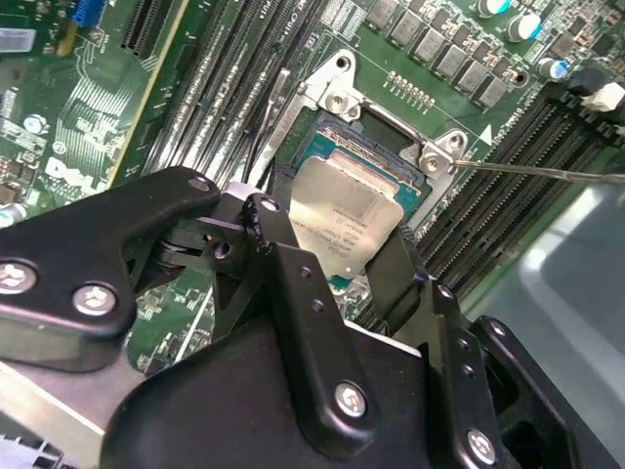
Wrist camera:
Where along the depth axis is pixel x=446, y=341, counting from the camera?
9.4 cm
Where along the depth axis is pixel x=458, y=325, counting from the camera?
10.4 cm
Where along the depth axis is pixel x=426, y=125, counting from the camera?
15.8 cm
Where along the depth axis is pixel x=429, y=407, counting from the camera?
7.9 cm
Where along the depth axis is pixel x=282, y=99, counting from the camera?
15.2 cm
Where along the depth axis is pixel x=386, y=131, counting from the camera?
15.7 cm
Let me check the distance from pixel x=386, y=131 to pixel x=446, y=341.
9.3 cm
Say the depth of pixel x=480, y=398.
8.1 cm
